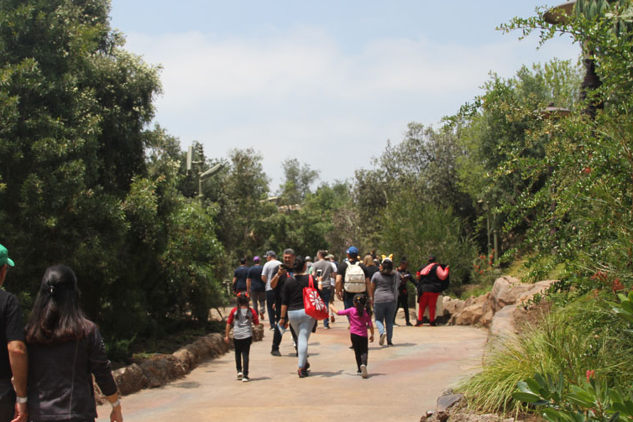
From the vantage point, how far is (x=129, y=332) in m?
11.0

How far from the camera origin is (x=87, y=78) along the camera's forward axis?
1124 centimetres

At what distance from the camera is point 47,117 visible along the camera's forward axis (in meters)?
9.39

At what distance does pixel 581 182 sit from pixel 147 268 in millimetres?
7627

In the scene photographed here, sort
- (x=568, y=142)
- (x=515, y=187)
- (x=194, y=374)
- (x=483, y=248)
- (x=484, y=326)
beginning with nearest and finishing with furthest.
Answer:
(x=568, y=142)
(x=194, y=374)
(x=484, y=326)
(x=515, y=187)
(x=483, y=248)

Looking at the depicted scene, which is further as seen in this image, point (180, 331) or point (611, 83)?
point (180, 331)

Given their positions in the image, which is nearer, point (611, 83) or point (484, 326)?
point (611, 83)

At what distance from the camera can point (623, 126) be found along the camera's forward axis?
6.34 metres

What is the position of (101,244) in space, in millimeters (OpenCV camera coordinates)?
(-3037, 473, 9775)

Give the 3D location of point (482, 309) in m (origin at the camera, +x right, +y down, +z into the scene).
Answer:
(3.92, 2.32, 16.57)

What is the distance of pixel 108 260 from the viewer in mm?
9766

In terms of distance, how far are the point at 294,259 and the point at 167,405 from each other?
4010 mm

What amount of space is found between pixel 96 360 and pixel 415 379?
20.0 feet

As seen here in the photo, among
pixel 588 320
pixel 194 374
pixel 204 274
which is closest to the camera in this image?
pixel 588 320

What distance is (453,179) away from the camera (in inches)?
1417

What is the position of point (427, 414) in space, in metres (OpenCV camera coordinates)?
(0.95, 1.74, 6.01)

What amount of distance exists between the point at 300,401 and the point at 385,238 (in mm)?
15377

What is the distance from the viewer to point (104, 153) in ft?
38.0

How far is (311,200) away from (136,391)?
39353 mm

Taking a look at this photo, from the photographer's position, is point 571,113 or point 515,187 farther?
point 515,187

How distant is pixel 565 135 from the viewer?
303 inches

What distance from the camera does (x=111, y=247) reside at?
32.6ft

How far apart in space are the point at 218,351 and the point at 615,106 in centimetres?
853
